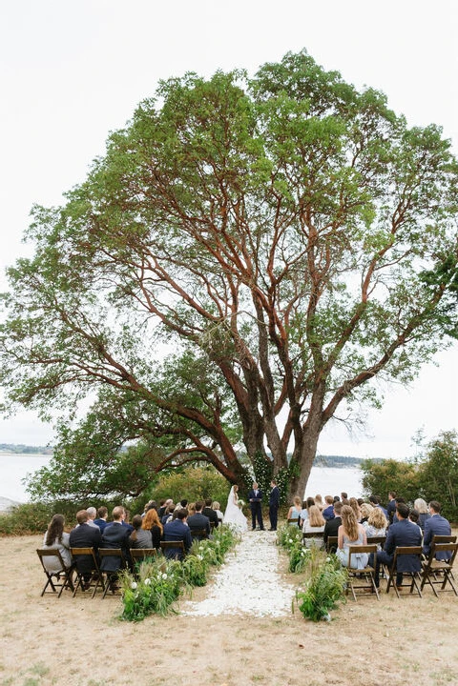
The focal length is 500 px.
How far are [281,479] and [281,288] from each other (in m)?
6.83

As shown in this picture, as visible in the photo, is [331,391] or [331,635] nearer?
[331,635]

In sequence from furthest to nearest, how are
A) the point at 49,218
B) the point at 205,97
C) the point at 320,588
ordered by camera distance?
the point at 49,218 > the point at 205,97 > the point at 320,588

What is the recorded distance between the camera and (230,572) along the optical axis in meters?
8.60

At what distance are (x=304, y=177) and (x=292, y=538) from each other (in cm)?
868

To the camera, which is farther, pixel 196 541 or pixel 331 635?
pixel 196 541

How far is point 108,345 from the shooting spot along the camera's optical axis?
1720 centimetres

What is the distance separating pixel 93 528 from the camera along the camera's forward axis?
745cm

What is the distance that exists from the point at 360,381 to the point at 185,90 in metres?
10.1

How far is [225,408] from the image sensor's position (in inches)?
781

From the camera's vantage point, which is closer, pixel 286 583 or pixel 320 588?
pixel 320 588

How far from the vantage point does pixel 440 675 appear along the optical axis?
4.30 meters

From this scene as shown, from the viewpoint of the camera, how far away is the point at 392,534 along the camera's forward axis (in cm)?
723

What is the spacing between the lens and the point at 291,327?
15.7 metres

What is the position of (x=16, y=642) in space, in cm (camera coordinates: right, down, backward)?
(-228, 322, -534)

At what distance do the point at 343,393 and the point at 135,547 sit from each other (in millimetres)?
10240

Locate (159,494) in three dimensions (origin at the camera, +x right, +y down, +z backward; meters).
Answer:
(-2.71, 5.96, -19.47)

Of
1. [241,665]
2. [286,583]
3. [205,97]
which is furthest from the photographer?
[205,97]

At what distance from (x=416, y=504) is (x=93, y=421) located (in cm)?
1153

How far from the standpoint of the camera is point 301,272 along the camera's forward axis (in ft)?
55.4

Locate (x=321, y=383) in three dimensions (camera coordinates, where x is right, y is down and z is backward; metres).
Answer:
(3.04, 1.34, -16.42)

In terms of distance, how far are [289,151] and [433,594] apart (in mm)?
9643

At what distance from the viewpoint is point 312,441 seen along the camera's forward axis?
55.7 ft
